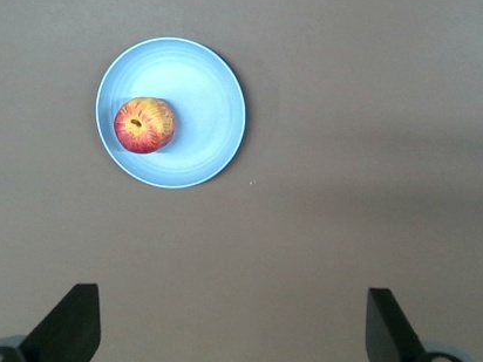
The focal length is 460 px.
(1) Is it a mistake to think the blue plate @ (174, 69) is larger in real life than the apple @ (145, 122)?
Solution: no
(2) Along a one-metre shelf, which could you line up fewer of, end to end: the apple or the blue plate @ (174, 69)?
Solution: the blue plate
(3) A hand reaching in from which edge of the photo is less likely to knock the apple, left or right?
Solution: right
